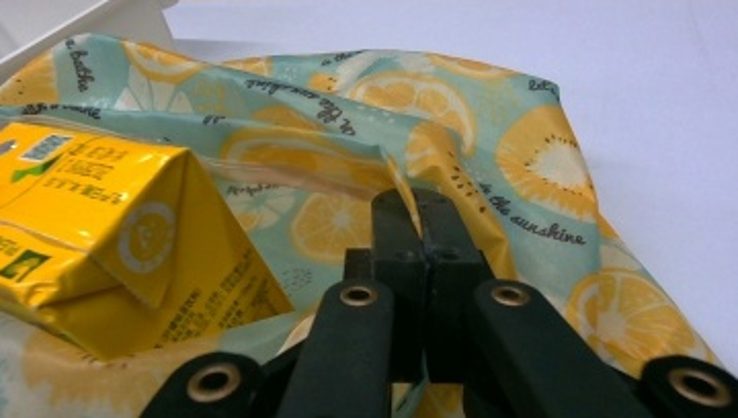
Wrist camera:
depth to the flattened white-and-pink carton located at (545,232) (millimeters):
can't see any flattened white-and-pink carton
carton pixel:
(91,228)
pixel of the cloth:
(531,156)
